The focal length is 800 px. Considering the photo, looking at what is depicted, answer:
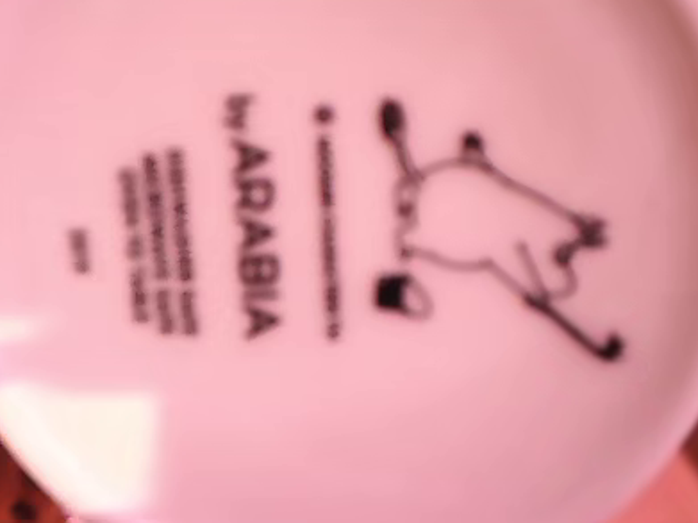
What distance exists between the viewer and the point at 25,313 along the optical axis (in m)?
0.069

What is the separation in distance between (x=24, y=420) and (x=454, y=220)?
0.134 feet

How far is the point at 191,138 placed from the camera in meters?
0.071

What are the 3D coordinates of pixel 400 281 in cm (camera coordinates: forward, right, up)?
(7.2, 0.5, -0.2)

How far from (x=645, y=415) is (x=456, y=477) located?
0.018 meters

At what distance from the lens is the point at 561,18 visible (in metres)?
0.073

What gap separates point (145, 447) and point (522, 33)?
1.94 inches

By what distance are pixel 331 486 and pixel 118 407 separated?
0.064ft

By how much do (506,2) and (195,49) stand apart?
0.091ft

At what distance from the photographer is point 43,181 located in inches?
2.74

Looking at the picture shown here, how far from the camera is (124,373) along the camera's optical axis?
70mm

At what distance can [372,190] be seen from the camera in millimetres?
72

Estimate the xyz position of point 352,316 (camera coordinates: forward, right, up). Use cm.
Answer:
(7.2, 0.0, -0.5)

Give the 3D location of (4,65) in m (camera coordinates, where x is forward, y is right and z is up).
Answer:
(0.069, -0.029, 0.017)

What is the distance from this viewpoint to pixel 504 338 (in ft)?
0.238

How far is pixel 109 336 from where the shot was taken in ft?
0.230

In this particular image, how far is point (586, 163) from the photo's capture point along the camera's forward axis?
7.3 cm
